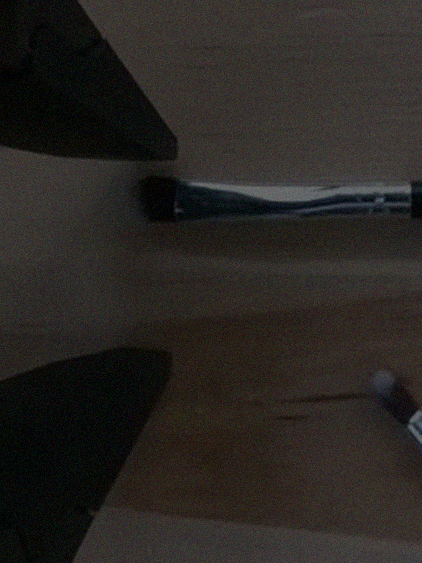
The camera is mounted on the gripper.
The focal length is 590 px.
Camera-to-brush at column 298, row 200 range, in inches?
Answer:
About 4 in
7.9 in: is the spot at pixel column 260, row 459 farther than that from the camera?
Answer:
No
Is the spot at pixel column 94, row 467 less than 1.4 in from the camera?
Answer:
No
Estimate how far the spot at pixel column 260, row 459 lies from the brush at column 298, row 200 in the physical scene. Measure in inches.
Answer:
About 2 in
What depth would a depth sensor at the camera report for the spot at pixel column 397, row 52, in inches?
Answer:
About 4 in
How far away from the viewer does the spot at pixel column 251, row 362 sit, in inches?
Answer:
About 4 in
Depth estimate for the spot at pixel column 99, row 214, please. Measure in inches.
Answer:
About 4 in
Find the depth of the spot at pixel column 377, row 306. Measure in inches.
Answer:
About 4 in
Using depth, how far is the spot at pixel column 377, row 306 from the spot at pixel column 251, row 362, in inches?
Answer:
About 1 in
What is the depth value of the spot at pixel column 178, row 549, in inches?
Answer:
About 4 in
